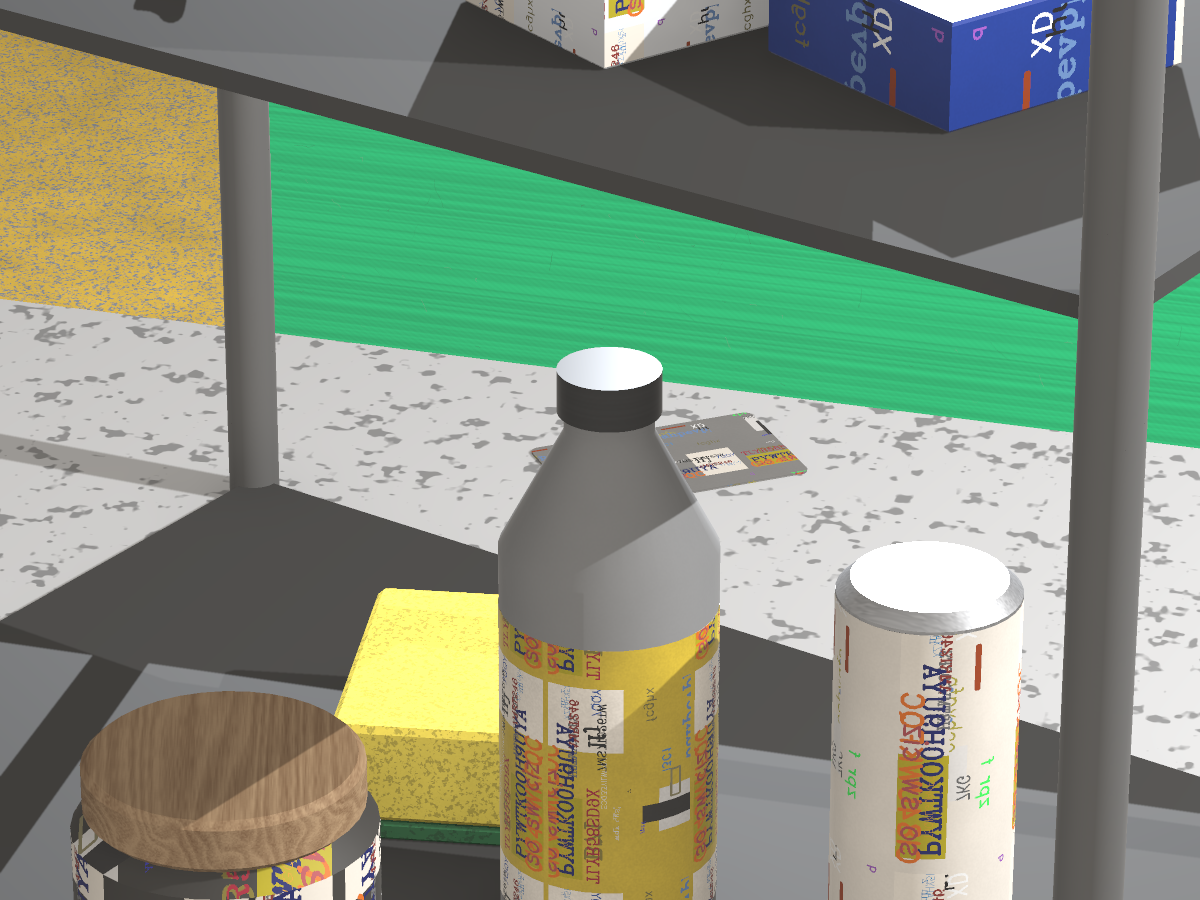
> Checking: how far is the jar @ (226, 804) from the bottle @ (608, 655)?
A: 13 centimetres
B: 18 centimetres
B
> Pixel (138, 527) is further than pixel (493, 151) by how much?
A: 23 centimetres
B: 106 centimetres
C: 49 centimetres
C
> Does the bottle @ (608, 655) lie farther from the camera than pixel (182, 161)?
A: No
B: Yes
A
